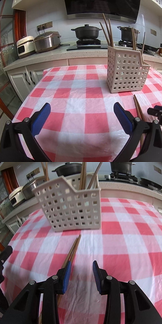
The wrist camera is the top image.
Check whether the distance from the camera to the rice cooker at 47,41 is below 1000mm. yes
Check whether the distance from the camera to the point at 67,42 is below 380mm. no
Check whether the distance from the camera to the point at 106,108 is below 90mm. no
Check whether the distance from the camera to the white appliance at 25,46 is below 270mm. no
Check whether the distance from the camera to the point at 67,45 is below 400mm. no
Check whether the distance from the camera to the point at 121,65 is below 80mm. no
